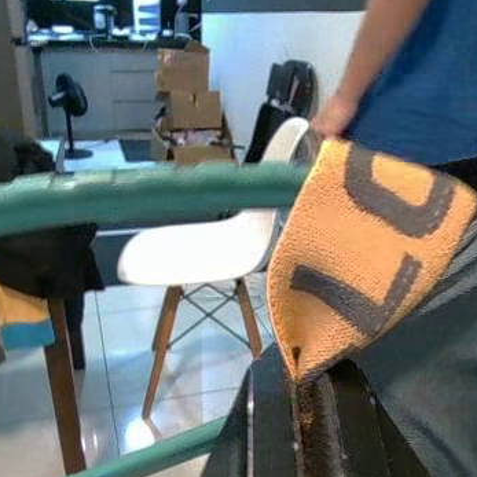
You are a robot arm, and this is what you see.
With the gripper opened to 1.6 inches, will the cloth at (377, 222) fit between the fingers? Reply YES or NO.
YES.
